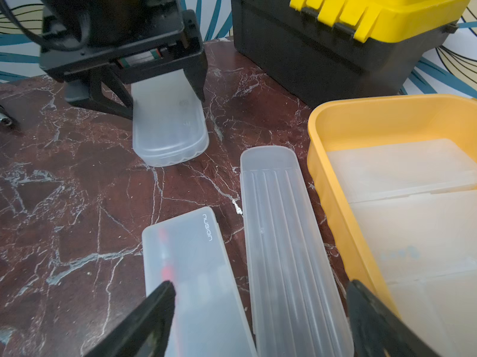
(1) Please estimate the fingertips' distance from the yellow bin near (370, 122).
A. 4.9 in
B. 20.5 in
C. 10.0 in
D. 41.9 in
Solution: C. 10.0 in
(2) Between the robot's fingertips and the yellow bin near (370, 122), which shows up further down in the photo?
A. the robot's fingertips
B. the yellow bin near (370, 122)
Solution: A. the robot's fingertips
